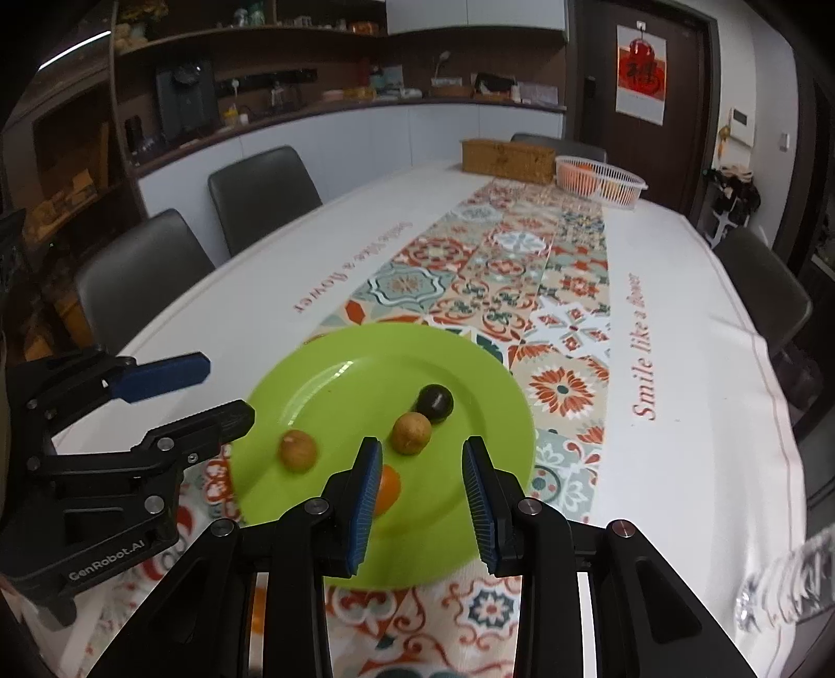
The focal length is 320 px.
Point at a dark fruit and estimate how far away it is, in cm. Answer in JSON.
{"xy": [433, 403], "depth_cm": 22.2}
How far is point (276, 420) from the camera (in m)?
0.228
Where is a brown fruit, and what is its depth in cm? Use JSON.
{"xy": [413, 429], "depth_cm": 20.4}
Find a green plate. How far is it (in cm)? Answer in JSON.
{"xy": [346, 387], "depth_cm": 25.9}
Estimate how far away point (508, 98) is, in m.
1.319
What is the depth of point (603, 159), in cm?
81.6
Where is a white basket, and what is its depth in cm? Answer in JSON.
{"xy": [607, 184], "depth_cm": 62.1}
